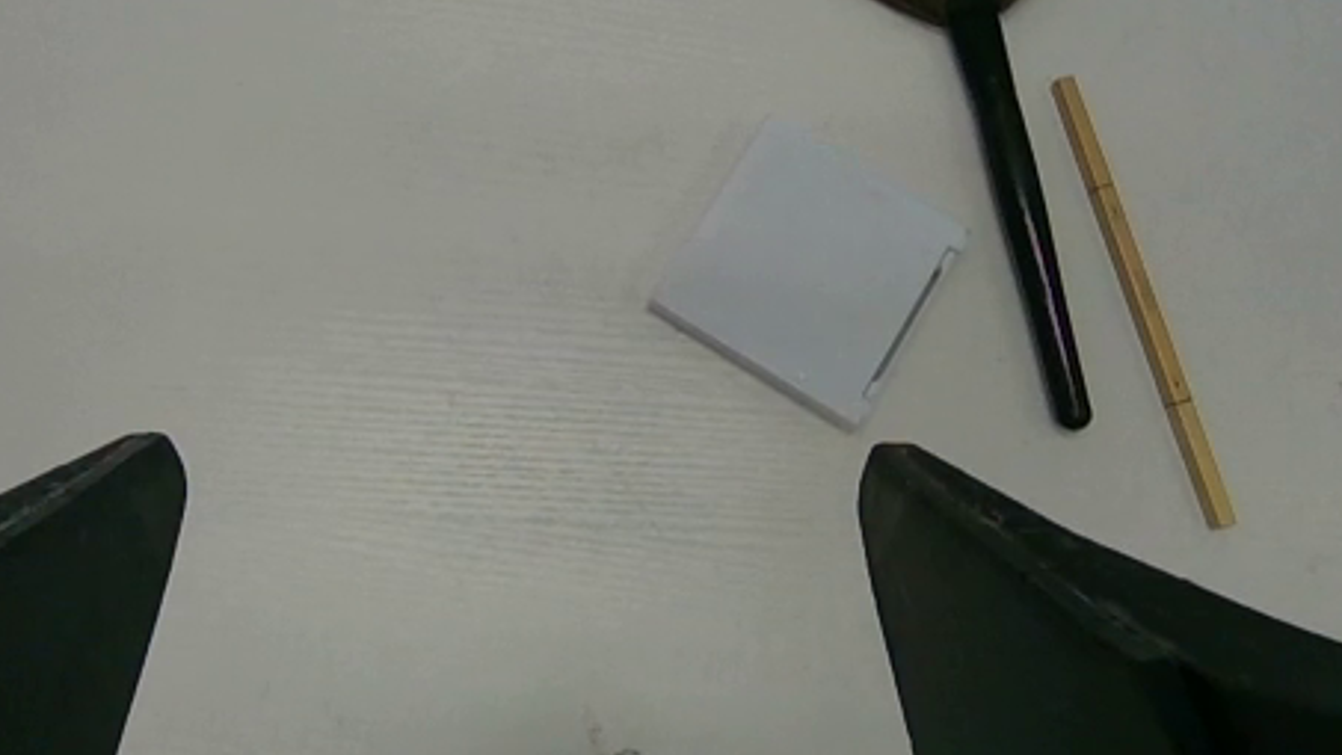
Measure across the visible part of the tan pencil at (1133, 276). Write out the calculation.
Actual span ≈ 15.1 cm
Edge pixels: (1062, 77), (1223, 526)
Span in the image = sqrt((1223 - 1062)^2 + (526 - 77)^2) = 477 px
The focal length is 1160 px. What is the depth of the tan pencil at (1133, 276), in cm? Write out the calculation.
Depth = focal length * actual span / span in the image = 1160 * 15.1 / 477 = 36.7 cm
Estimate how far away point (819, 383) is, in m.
0.353
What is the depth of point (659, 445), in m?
0.357
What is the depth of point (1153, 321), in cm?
36.3
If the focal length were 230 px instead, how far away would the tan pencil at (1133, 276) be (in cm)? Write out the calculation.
Depth = focal length * actual span / span in the image = 230 * 15.1 / 477 = 7.3 cm
